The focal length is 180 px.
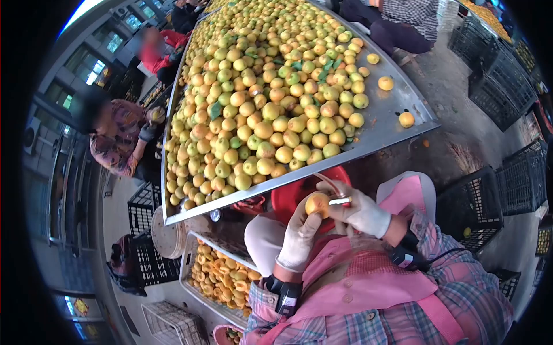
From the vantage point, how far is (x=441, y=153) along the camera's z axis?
0.717 m

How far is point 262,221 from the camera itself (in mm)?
471

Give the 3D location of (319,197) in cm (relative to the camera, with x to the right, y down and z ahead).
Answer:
(4.9, 4.0, 30.0)

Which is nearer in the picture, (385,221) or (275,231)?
(385,221)

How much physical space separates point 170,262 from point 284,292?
1.195m

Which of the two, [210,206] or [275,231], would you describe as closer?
[275,231]

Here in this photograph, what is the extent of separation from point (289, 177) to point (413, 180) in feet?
1.112

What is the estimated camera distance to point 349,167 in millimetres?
821

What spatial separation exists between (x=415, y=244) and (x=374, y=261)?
0.329 ft

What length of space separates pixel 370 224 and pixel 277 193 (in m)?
0.469

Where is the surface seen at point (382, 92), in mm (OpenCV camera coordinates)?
(317, -283, 510)

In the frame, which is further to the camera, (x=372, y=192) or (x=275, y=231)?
(x=372, y=192)

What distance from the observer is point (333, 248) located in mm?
435

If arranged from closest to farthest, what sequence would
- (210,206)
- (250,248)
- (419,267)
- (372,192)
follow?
(419,267)
(250,248)
(210,206)
(372,192)

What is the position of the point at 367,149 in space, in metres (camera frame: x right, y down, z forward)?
(0.203, -0.065, 0.432)

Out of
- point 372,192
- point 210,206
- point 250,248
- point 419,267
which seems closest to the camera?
point 419,267

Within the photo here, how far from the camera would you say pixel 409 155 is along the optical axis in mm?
783

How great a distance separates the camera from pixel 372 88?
20.67 inches

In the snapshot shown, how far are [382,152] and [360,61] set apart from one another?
1.548 ft

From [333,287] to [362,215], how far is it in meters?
0.134

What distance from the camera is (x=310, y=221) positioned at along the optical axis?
289 millimetres

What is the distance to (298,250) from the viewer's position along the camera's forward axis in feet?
0.960

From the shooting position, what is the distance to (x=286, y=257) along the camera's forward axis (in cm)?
29.8
